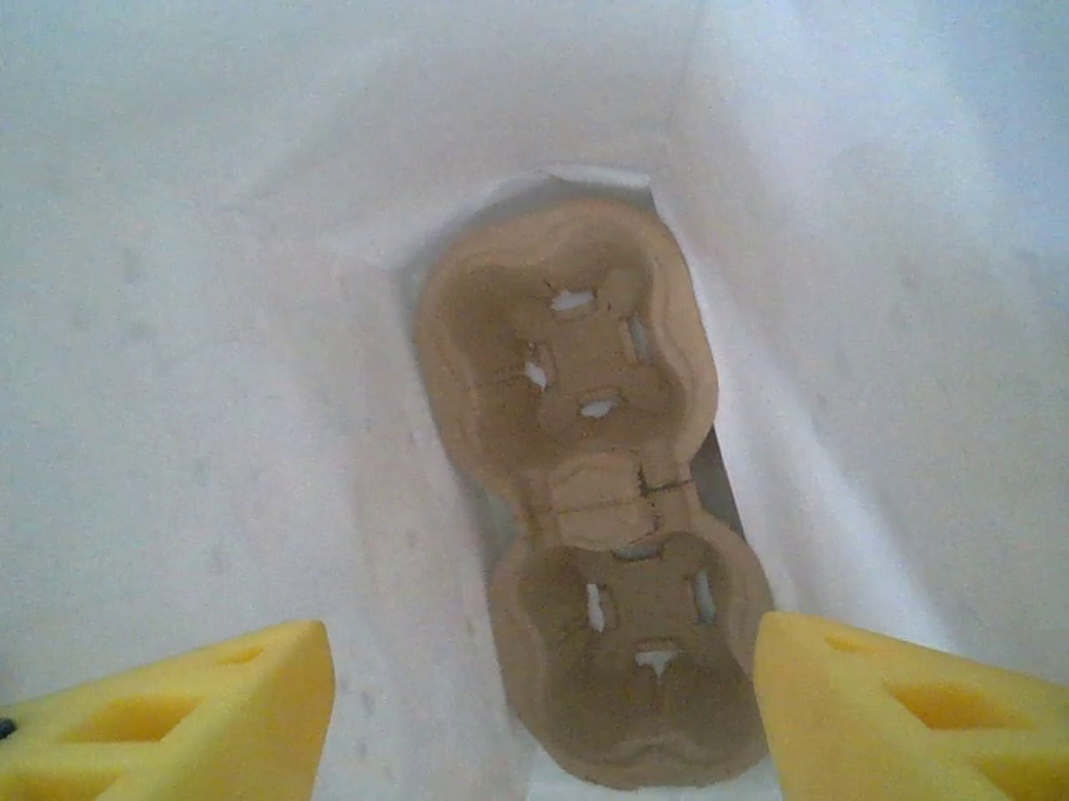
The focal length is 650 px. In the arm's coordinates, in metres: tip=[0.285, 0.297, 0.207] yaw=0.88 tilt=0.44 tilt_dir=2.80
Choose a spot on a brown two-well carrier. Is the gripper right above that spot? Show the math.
Brown two-well carrier: at (585, 503)
Spot straight below the gripper: (608, 485)
Offset right in the picture ≈ -0.008 m
Offset up in the picture ≈ -0.007 m
Picture right, in the arm's axes = (cos(yaw), sin(yaw)) = (cos(0.88), sin(0.88)) = (0.637, 0.771)
Picture up, in the arm's axes = (-sin(yaw), cos(yaw)) = (-0.771, 0.637)
Move = offset right * picture right + offset up * picture up = -0.008 * (0.637, 0.771) + (-0.007) * (-0.771, 0.637) = (0.000, -0.011) m
New position = tip + move = (0.285, 0.297) + (0.000, -0.011) = (0.285, 0.286) m
Length of the move = sqrt(0.000^2 + (-0.011)^2) = 0.011 m
Lined up (within 0.02 m)? 0.011 < 0.02, so yes
